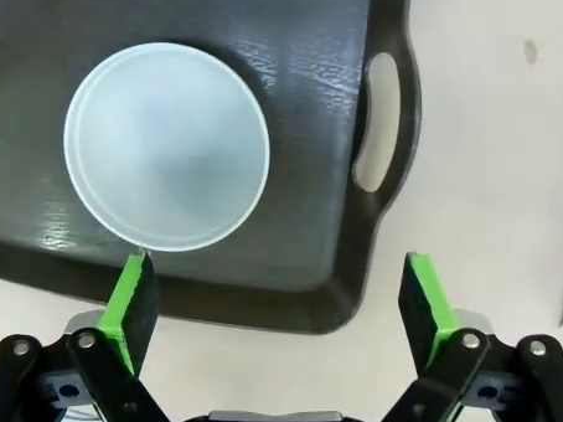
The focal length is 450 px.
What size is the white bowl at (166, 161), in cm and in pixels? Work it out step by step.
True size ≈ 11.4 cm
Edge pixels: (166, 42), (166, 251)
Size in the image = 251 - 42 = 209 px
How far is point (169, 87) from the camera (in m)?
0.26
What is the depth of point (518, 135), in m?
0.28
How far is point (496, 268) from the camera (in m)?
0.30
